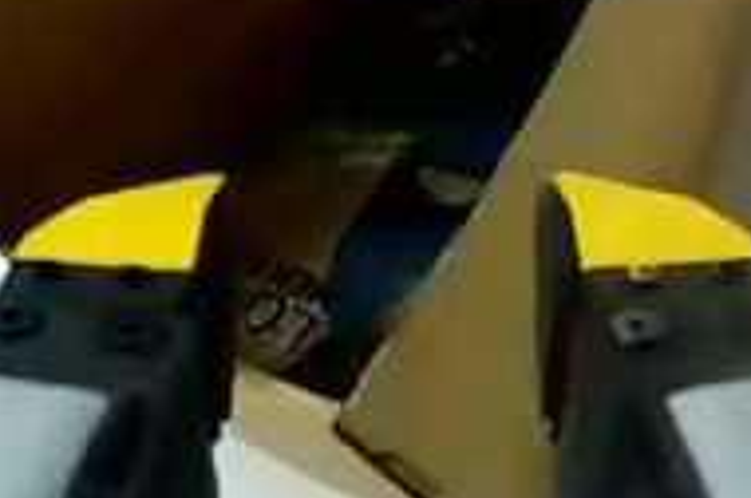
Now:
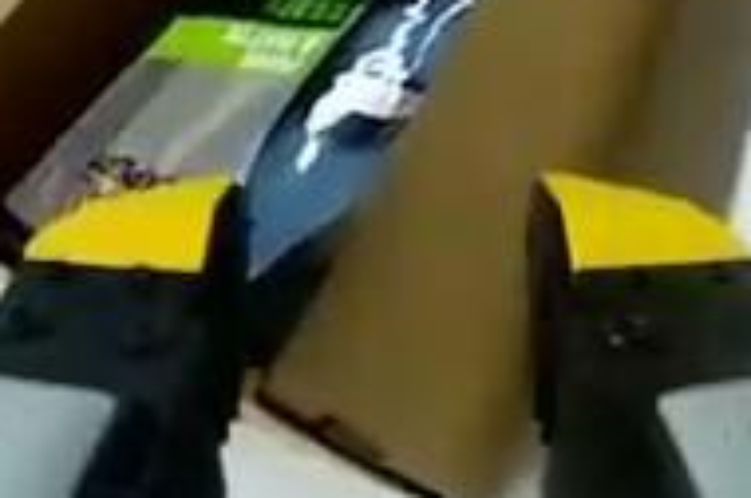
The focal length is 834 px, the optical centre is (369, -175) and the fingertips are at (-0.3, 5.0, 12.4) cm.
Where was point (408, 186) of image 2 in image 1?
[471, 256]
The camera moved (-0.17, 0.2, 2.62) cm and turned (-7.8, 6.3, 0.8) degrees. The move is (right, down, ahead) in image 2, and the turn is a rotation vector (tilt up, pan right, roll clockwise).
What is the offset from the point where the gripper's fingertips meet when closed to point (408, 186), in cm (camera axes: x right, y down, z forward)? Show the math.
Same point in image 1: (471, 256)
Lens distortion: too large to triangulate
Depth by eye: about 12.7 cm
Right of the camera: about 0.6 cm
Down from the camera: about 5.9 cm
From the fingertips = (right, down, depth) - fingertips = (0.6, 5.9, 12.7) - (-0.3, 5.0, 12.4) = (0.9, 0.9, 0.3) cm
Would the fingertips close on that exact spot? yes
